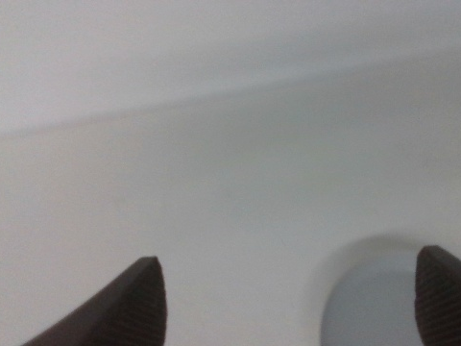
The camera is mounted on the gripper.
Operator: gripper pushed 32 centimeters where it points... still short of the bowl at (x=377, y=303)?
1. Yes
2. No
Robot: 2
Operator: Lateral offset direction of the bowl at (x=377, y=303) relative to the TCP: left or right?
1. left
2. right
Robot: 2
